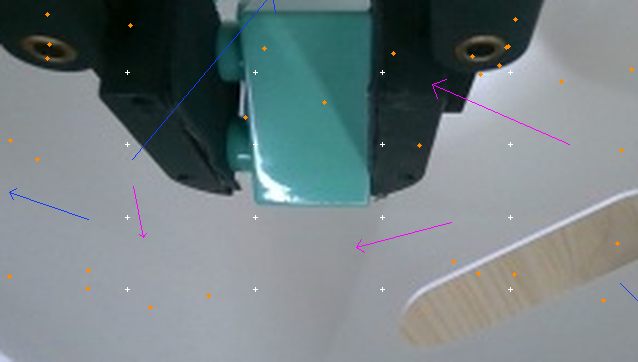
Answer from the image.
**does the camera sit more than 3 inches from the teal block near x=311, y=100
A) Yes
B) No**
A)

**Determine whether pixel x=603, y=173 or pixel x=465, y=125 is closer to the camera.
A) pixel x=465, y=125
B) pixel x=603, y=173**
B)

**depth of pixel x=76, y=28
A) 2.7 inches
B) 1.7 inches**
A)

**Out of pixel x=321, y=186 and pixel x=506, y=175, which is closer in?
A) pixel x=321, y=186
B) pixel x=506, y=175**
A)

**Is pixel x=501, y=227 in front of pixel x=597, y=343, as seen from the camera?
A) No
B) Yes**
A)

